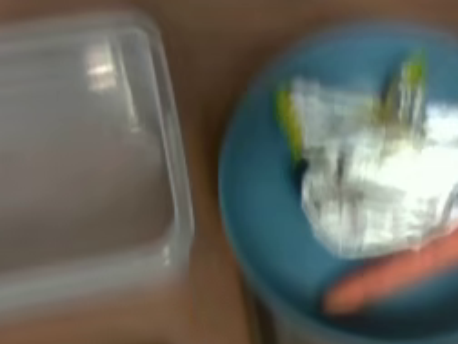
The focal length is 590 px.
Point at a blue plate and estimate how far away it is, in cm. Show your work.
Pixel: (417, 326)
Opposite edges: (324, 337), (456, 38)
Apparent size = √((456 − 324)² + (337 − 38)²) = 327 px
Actual size ≈ 20.3 cm
Distance = focal length × actual size ÷ apparent size = 590 × 20.3 ÷ 327 = 36.6 cm
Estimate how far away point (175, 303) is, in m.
0.37
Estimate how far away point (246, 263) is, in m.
0.33
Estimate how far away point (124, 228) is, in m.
0.38
